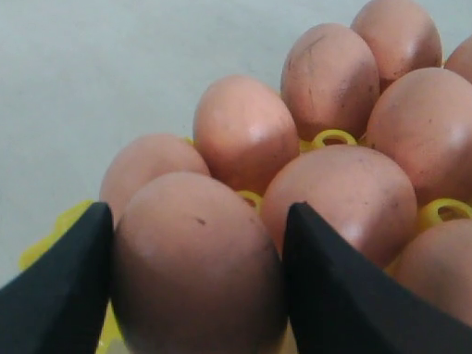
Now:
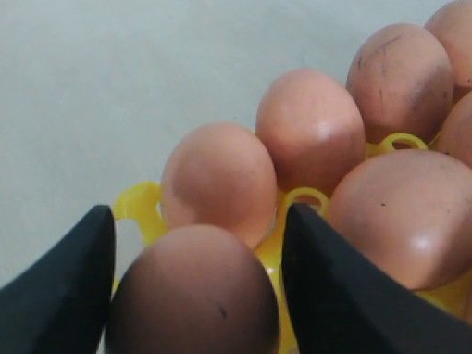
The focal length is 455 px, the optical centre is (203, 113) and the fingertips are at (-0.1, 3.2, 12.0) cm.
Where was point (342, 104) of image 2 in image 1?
[271, 106]
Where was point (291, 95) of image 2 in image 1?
[222, 102]
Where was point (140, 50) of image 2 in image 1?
[87, 67]
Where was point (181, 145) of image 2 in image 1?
[117, 159]
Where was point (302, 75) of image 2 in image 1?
[232, 81]
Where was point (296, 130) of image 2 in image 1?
[228, 135]
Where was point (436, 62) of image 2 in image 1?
[359, 59]
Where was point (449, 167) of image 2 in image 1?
[367, 159]
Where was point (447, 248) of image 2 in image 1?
[365, 239]
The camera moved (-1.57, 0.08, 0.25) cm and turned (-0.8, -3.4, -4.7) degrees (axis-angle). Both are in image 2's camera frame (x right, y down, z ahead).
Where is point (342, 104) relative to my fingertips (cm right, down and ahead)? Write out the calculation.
In image 1: (271, 106)
Lens distortion: small
Corrected for the turn = (271, 106) rotated by (0.8, 3.4, 4.7) degrees = (299, 106)
Disparity in x = 299 − 342 = -43 px
Pixels from centre = 299 − 203 = 96 px
Depth = (focal length × move right − pixels from centre × move ahead) ÷ disparity = (455 × (-1.57) − 96 × 0.25) ÷ (-43) = (-714.35 − 24) ÷ (-43) = -738.35 ÷ (-43) = 17.2 cm
Right of the camera = (x − centre x) × depth ÷ focal length = (342 − 203) × 17.2 ÷ 455 = 5.3 cm
Down from the camera = (y − centre y) × depth ÷ focal length = (104 − 113) × 17.2 ÷ 455 = -0.3 cm
Offset = (right, down, depth) − fingertips = (5.3, -0.3, 17.2) − (-0.1, 3.2, 12.0) = (5.4, -3.5, 5.2) cm
Between the fingers? no
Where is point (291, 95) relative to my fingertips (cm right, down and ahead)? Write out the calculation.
In image 1: (222, 102)
Lens distortion: small
Corrected for the turn = (222, 102) rotated by (0.8, 3.4, 4.7) degrees = (250, 98)
Disparity in x = 250 − 291 = -41 px
Pixels from centre = 250 − 203 = 47 px
Depth = (focal length × move right − pixels from centre × move ahead) ÷ disparity = (455 × (-1.57) − 47 × 0.25) ÷ (-41) = (-714.35 − 11.75) ÷ (-41) = -726.1 ÷ (-41) = 17.7 cm
Right of the camera = (x − centre x) × depth ÷ focal length = (291 − 203) × 17.7 ÷ 455 = 3.4 cm
Down from the camera = (y − centre y) × depth ÷ focal length = (95 − 113) × 17.7 ÷ 455 = -0.7 cm
Offset = (right, down, depth) − fingertips = (3.4, -0.7, 17.7) − (-0.1, 3.2, 12.0) = (3.5, -3.9, 5.7) cm
Between the fingers? no
